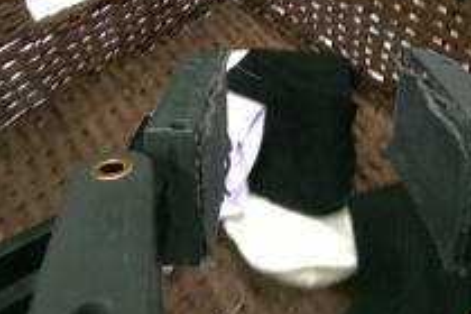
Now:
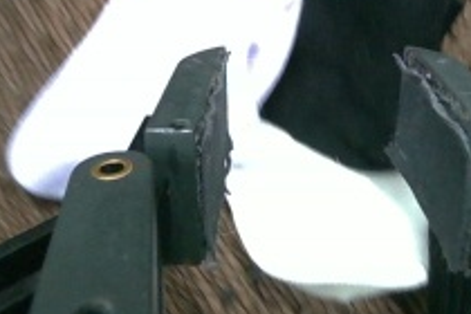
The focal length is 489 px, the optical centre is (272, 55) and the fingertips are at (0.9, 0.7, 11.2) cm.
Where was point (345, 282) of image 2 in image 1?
[311, 266]
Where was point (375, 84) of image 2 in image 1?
[313, 156]
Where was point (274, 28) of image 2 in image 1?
[251, 129]
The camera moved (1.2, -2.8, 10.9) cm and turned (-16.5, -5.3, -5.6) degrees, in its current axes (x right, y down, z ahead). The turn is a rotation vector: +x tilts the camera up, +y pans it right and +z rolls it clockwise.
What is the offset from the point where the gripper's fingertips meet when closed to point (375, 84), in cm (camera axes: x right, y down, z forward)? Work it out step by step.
In image 1: (313, 156)
Lens distortion: small
Without the rotation = (313, 156) rotated by (16.5, 5.3, 5.6) degrees = (355, 20)
Parallax in y = 20 - 84 = -64 px
Pixels from centre = 20 - 55 = -35 px
Depth = (focal length * move down - pixels from centre * move ahead) / parallax = (489 * (-2.8) - (-35) * 10.9) / (-64) = (-1369.2 - (-381.5)) / (-64) = -987.7 / (-64) = 15.4 cm
Right of the camera = (x - centre x) * depth / focal length = (375 - 272) * 15.4 / 489 = 3.2 cm
Down from the camera = (y - centre y) * depth / focal length = (84 - 55) * 15.4 / 489 = 0.9 cm
From the fingertips = (right, down, depth) - fingertips = (3.2, 0.9, 15.4) - (0.9, 0.7, 11.2) = (2.3, 0.2, 4.2) cm
If I closed now, would that point be between the fingertips? no
